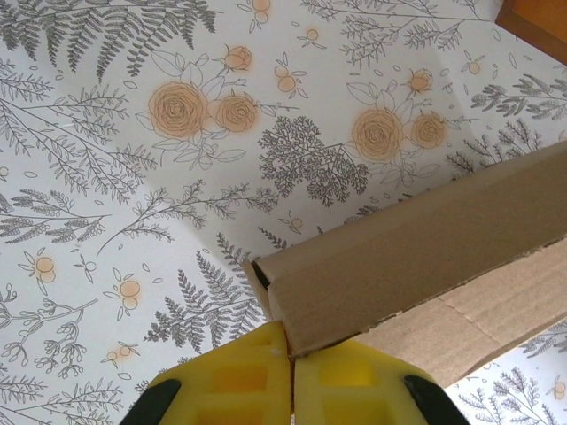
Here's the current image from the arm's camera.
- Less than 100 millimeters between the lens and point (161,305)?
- No
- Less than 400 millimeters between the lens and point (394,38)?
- Yes
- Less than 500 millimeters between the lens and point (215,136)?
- Yes
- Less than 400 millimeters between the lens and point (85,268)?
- Yes
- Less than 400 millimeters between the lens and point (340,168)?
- Yes
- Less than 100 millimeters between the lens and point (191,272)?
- No
